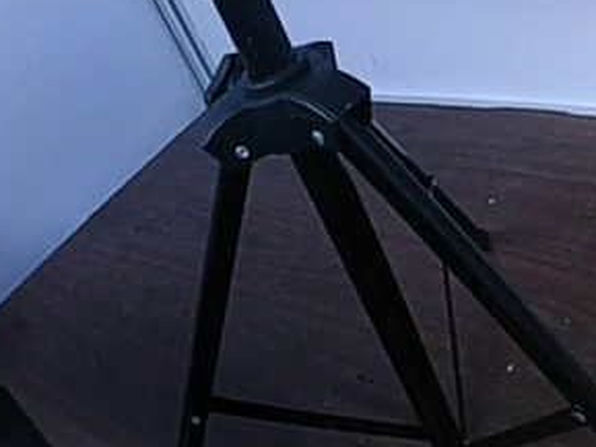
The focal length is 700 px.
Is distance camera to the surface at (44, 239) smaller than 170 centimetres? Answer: Yes
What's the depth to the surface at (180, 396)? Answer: 55.1 centimetres
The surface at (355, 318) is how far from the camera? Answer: 54.4 centimetres
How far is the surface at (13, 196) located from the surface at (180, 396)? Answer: 43.0 centimetres
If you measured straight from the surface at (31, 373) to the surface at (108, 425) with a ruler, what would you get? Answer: 14.4 centimetres
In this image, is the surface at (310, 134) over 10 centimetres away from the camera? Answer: Yes
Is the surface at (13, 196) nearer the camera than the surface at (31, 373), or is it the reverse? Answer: The surface at (31, 373)
